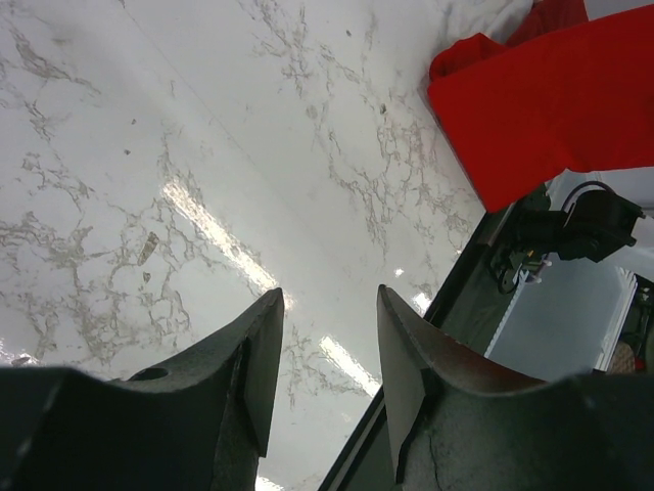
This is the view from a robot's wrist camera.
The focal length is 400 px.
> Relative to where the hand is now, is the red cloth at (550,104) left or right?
Right
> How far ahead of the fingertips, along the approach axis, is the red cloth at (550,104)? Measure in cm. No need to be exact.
33 cm
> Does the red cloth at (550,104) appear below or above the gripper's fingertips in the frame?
Above
